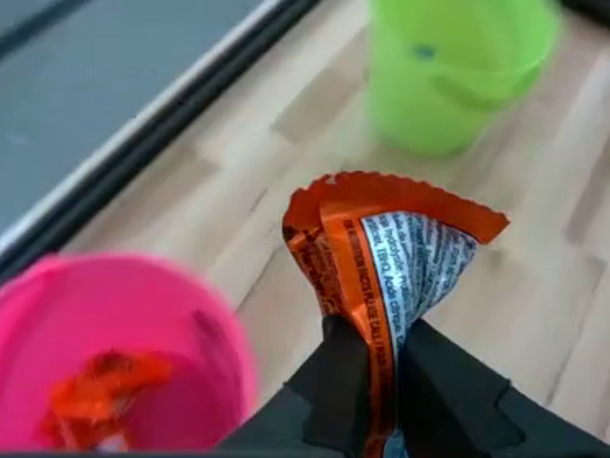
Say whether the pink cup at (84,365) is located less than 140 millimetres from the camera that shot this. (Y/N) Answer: N.
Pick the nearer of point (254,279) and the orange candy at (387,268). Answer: orange candy at (387,268)
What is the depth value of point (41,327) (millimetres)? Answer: 293
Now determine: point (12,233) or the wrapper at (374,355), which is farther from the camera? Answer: point (12,233)
